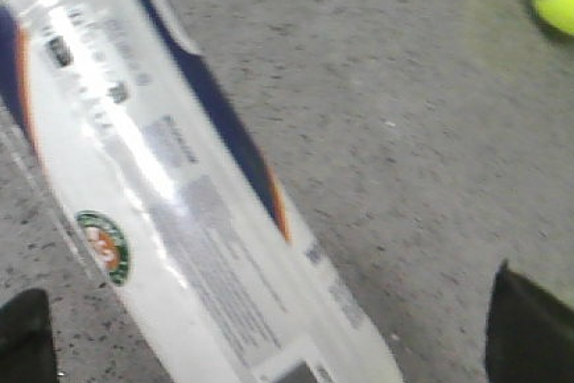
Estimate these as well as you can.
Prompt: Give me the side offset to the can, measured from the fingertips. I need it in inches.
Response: 2.0 to the left

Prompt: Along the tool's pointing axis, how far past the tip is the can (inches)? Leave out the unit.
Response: 3.7

